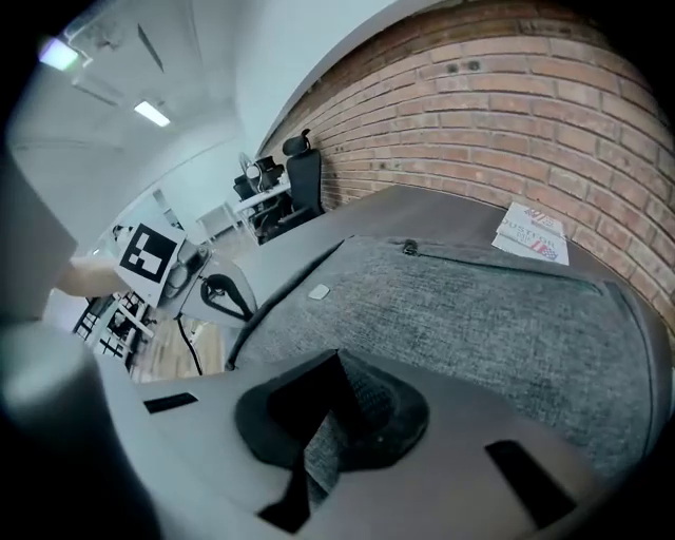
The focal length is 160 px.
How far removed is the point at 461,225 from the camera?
337 mm

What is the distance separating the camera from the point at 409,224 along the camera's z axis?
390mm

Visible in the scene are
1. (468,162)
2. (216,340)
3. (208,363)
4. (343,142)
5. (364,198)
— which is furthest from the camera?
(216,340)

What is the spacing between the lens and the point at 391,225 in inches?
16.02

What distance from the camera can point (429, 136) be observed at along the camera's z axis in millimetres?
428

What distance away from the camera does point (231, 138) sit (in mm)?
2564

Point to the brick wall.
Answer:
(506, 116)

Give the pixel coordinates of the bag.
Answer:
(496, 316)

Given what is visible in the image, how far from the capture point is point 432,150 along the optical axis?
17.82 inches

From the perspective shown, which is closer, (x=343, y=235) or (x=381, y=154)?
(x=343, y=235)

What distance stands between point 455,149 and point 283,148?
1.245 m

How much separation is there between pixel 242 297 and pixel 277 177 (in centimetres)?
204.0

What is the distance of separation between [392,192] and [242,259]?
63.6 centimetres

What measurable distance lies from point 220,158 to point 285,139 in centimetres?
265.1

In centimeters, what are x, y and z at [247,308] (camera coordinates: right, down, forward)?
(-12.6, 5.0, 19.9)

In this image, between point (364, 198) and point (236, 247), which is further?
point (236, 247)

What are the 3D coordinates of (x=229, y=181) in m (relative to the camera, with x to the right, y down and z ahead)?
(-2.594, -2.129, 3.034)

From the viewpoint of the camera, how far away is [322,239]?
43.4 centimetres

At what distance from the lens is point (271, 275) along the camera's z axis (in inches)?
14.36

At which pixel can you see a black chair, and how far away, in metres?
[304,169], 1.090 metres
